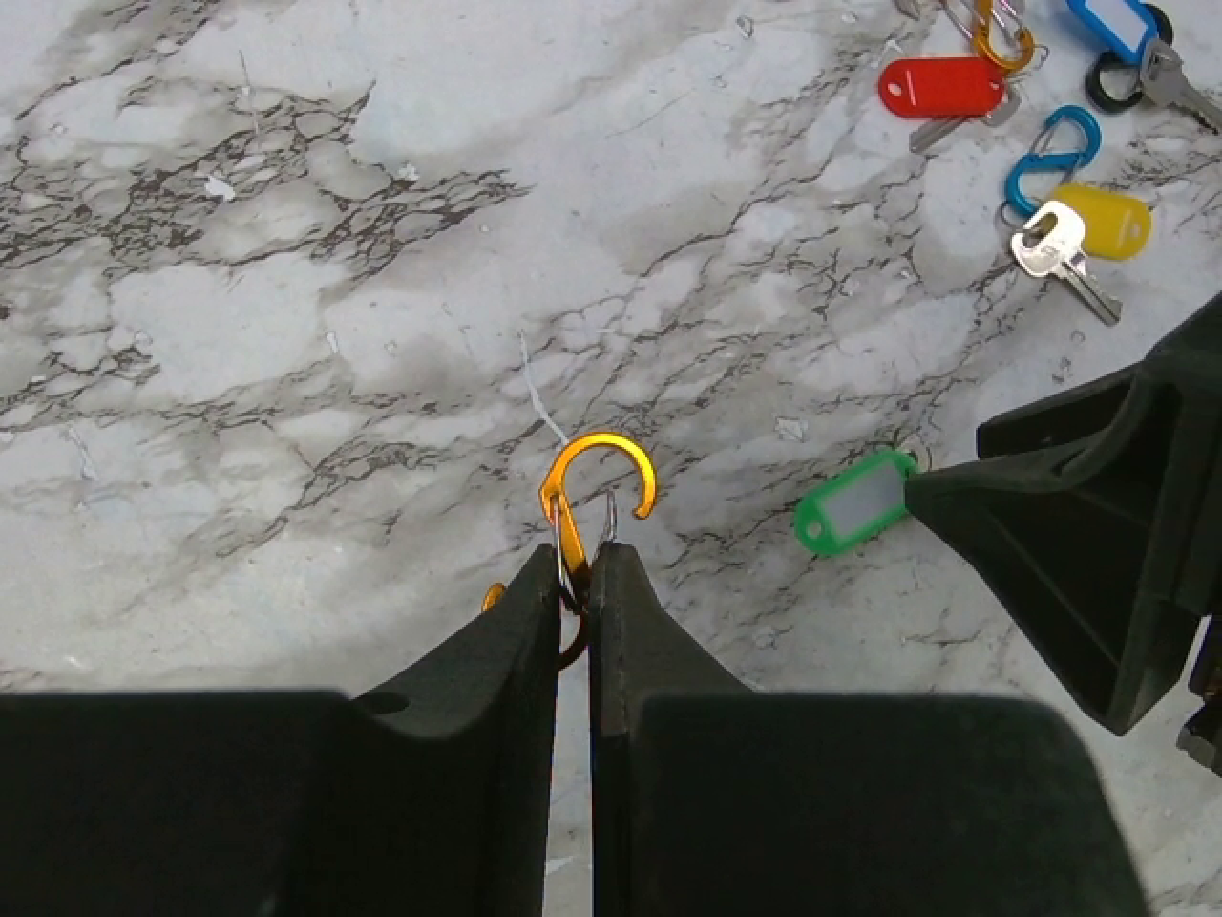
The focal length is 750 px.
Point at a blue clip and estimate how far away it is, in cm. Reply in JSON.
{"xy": [1037, 161], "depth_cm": 27.4}
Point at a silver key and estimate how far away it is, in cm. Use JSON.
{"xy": [1045, 247], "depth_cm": 27.0}
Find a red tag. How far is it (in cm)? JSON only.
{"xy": [919, 86], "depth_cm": 27.1}
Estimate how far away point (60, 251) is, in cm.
21.2
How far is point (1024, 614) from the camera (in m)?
0.184
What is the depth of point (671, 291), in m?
0.246
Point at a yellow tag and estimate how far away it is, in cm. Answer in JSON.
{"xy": [1117, 218], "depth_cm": 27.5}
